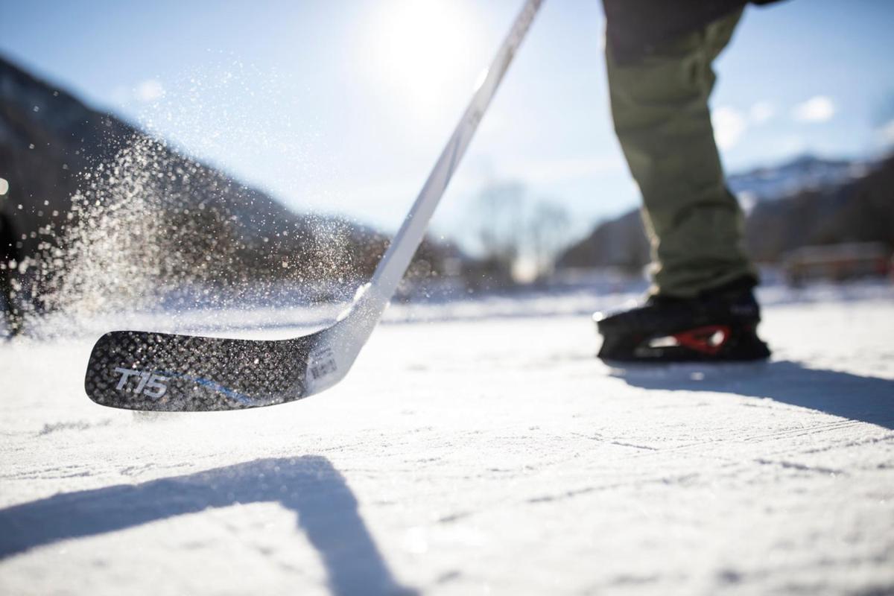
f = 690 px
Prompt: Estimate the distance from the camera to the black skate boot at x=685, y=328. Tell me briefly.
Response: Approximately 4.1 feet.

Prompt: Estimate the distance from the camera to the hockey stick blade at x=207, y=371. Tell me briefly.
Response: Approximately 2.6 feet.

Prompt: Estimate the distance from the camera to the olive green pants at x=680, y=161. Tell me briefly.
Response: Approximately 4.1 feet.

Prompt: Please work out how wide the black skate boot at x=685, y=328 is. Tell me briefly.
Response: Close to 0.4 feet.

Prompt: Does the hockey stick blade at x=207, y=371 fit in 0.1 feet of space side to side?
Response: No.

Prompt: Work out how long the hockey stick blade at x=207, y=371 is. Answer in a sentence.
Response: It's about 1.0 feet long.

